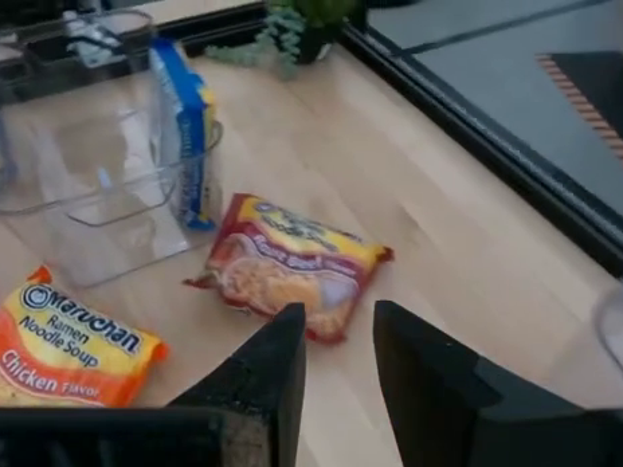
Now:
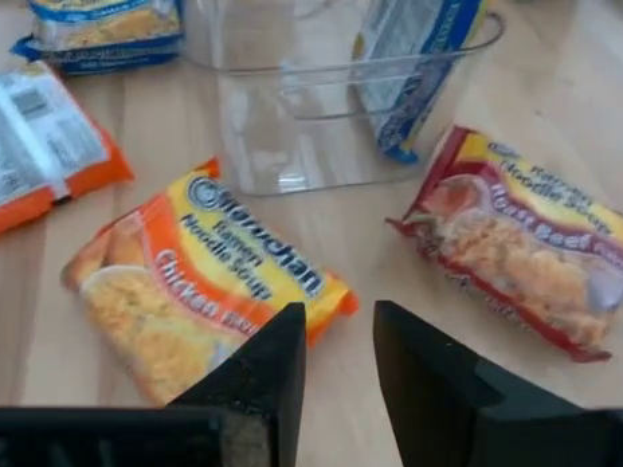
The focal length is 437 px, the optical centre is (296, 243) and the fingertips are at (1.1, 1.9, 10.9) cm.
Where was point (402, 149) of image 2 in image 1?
[200, 220]
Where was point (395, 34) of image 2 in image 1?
[165, 144]
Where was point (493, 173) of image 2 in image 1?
[254, 228]
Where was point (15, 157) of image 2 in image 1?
out of view
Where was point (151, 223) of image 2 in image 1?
out of view
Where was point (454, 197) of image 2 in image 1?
[228, 253]
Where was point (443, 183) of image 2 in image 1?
[225, 242]
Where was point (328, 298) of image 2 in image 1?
[144, 352]
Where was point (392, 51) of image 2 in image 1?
[167, 155]
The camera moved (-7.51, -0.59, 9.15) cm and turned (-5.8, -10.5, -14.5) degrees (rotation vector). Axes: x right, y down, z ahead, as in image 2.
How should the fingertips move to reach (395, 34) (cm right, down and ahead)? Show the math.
Match in image 1: (165, 144)
Lens distortion: small
Corrected for the turn = (165, 144) rotated by (5.8, 10.5, 14.5) degrees = (279, 81)
Disparity in x = 279 - 395 = -116 px
Pixels from centre = 279 - 296 = -17 px
Depth = (focal length · move right - pixels from centre · move ahead) / disparity = (437 · (-7.51) - (-17) · 9.15) / (-116) = (-3281.87 - (-155.55)) / (-116) = -3126.32 / (-116) = 27.0 cm
Right of the camera = (x - centre x) · depth / focal length = (395 - 296) · 27.0 / 437 = 6.1 cm
Down from the camera = (y - centre y) · depth / focal length = (34 - 243) · 27.0 / 437 = -12.9 cm
From the fingertips = (right, down, depth) - fingertips = (6.1, -12.9, 27.0) - (1.1, 1.9, 10.9) = (5.0, -14.8, 16.1) cm
Between the fingers? no
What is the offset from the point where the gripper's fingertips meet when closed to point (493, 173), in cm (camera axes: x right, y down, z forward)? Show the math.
Match in image 1: (254, 228)
Lens distortion: small
Corrected for the turn = (254, 228) rotated by (5.8, 10.5, 14.5) degrees = (344, 184)
Disparity in x = 344 - 493 = -149 px
Pixels from centre = 344 - 296 = 48 px
Depth = (focal length · move right - pixels from centre · move ahead) / disparity = (437 · (-7.51) - 48 · 9.15) / (-149) = (-3281.87 - 439.2) / (-149) = -3721.07 / (-149) = 25.0 cm
Right of the camera = (x - centre x) · depth / focal length = (493 - 296) · 25.0 / 437 = 11.3 cm
Down from the camera = (y - centre y) · depth / focal length = (173 - 243) · 25.0 / 437 = -4.0 cm
From the fingertips = (right, down, depth) - fingertips = (11.3, -4.0, 25.0) - (1.1, 1.9, 10.9) = (10.2, -5.9, 14.1) cm
Between the fingers? no
